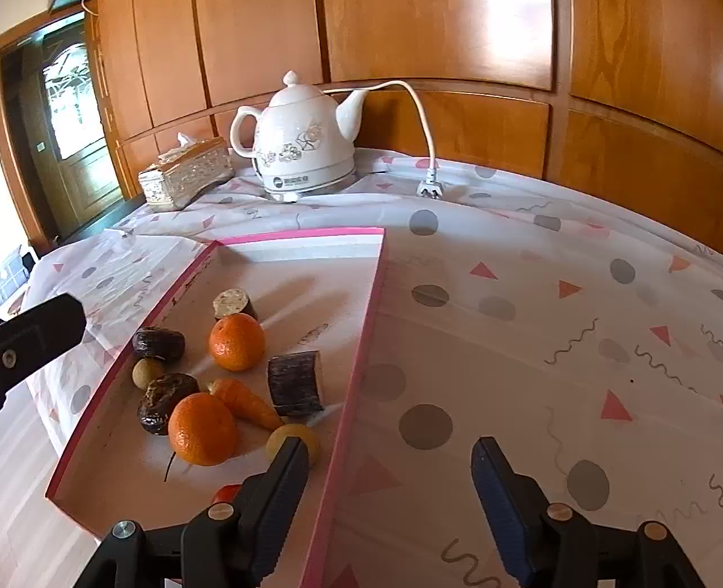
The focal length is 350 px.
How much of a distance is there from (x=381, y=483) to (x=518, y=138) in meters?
0.467

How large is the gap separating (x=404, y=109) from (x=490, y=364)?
0.443 m

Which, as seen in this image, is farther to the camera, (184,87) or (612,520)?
(184,87)

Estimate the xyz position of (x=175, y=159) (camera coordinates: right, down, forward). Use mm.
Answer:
(-355, -270, 566)

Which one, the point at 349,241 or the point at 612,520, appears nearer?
the point at 612,520

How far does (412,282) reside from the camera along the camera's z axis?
29.5cm

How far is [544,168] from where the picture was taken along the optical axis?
1.397 feet

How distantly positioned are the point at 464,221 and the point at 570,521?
0.328m

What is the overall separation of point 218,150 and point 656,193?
2.486ft

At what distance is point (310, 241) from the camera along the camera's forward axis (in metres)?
0.336

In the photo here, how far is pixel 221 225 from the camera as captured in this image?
1.512 ft

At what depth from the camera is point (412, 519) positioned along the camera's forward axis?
142mm

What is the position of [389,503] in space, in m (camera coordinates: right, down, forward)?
(0.013, 0.103, 0.150)

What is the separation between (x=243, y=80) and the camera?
24.99 inches

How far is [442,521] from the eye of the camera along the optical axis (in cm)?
13.9

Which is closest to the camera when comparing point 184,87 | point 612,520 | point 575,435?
point 612,520

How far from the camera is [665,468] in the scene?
0.133 metres
